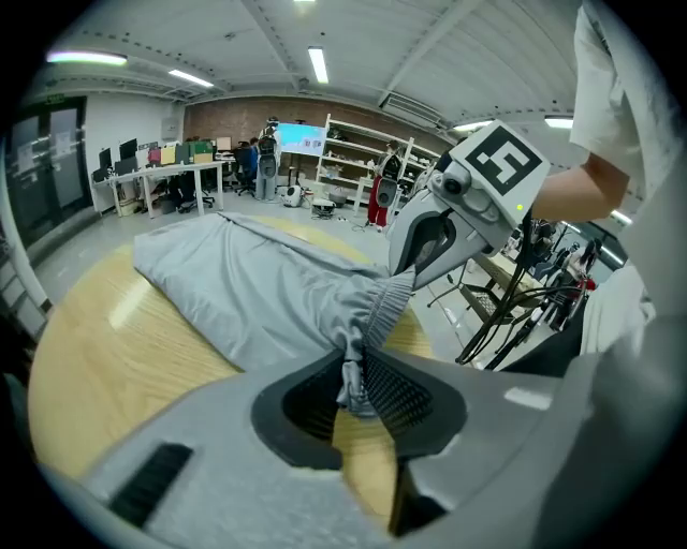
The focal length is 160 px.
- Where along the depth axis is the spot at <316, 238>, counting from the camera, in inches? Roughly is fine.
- Roughly 13 in from the viewpoint.
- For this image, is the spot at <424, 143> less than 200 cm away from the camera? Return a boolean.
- False
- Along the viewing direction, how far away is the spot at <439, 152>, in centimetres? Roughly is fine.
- It's 358 cm away.
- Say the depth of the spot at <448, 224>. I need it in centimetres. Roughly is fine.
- Its depth is about 15 cm.
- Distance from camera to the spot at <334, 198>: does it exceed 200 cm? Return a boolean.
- True
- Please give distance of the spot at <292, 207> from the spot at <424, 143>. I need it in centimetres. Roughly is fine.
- It comes to 388 cm.
